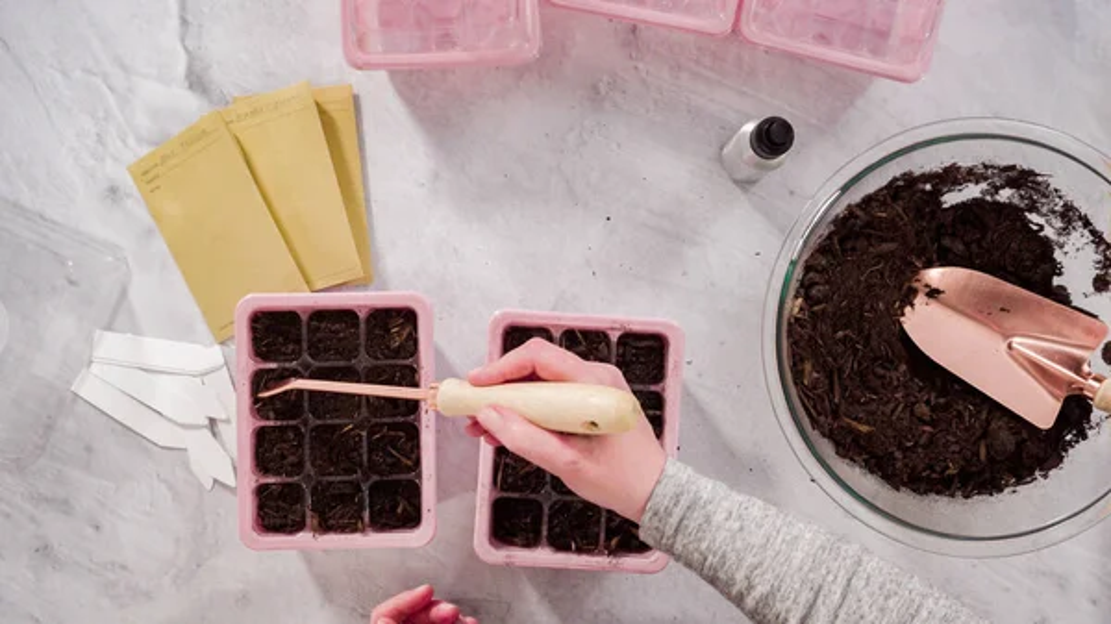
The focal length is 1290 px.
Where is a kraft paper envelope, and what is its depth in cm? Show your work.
Location: (215, 221)
Edges: (176, 136), (247, 293)
Size in the image = sqrt((247 - 176)^2 + (293 - 136)^2) = 172 px
True size: about 12.2 cm
Distance from the camera = focal length * true size / size in the image = 1290 * 12.2 / 172 = 91.5 cm
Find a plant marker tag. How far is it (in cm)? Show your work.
Location: (158, 428)
Edges: (76, 380), (234, 474)
Size in the image = sqrt((234 - 76)^2 + (474 - 380)^2) = 184 px
True size: about 13.0 cm
Distance from the camera = focal length * true size / size in the image = 1290 * 13.0 / 184 = 91.1 cm
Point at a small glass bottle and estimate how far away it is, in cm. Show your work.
Location: (758, 149)
Edges: (728, 173), (789, 123)
Size in the image = sqrt((789 - 728)^2 + (173 - 123)^2) = 79 px
True size: about 5.4 cm
Distance from the camera = focal length * true size / size in the image = 1290 * 5.4 / 79 = 88.2 cm
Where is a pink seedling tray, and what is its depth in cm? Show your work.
Location: (549, 491)
Edges: (537, 565), (617, 317)
Size in the image = sqrt((617 - 537)^2 + (565 - 317)^2) = 261 px
True size: about 17.2 cm
Distance from the camera = focal length * true size / size in the image = 1290 * 17.2 / 261 = 85.0 cm
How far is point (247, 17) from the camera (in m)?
0.927
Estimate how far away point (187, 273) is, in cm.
92.0
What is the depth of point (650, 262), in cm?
93.2
